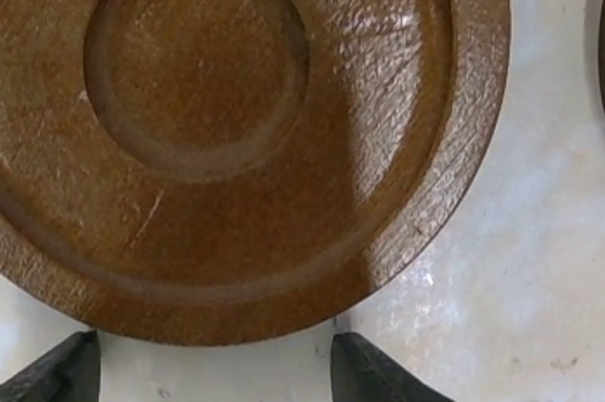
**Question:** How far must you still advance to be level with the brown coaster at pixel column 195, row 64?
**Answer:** 2.5 centimeters or so.

